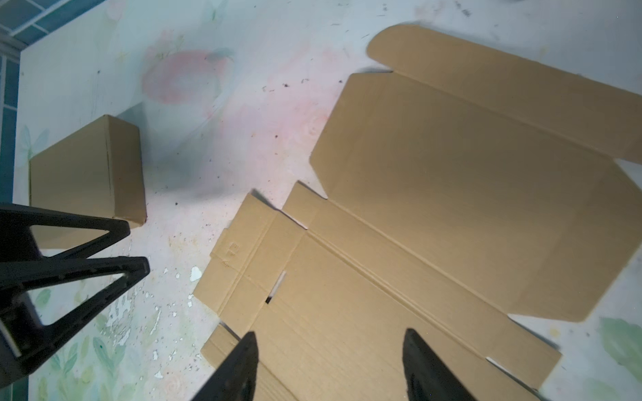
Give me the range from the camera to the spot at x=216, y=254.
28.6 cm
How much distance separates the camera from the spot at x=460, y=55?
22.6 cm
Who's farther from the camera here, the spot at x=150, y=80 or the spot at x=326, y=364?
The spot at x=150, y=80
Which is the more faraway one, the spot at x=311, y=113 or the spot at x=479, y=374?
The spot at x=311, y=113
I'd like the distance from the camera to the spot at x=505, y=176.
20.1 cm
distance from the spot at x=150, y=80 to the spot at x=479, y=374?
55.1 cm
